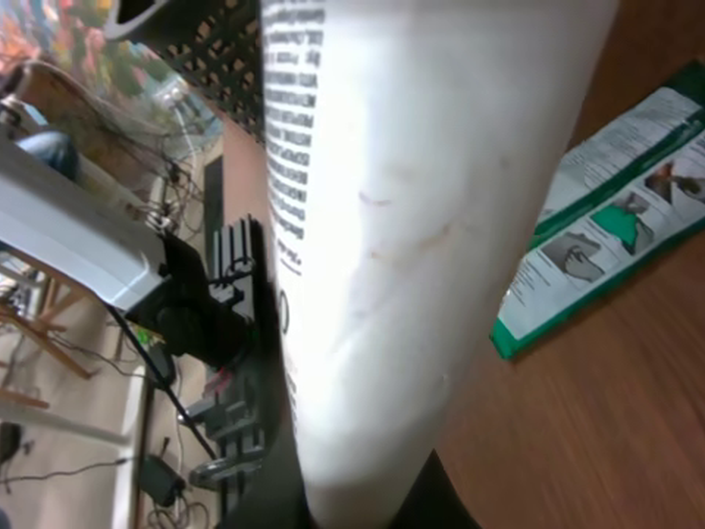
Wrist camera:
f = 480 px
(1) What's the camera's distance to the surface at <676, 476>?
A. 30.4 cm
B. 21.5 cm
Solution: A.
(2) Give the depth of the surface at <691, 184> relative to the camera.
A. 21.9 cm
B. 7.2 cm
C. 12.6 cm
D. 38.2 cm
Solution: D.
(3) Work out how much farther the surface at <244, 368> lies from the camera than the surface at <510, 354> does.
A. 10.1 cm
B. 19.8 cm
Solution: A.
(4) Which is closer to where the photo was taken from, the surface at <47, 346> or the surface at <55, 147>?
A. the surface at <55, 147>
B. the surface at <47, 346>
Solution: A.
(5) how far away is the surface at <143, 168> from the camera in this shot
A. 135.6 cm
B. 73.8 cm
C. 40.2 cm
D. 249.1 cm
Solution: D.
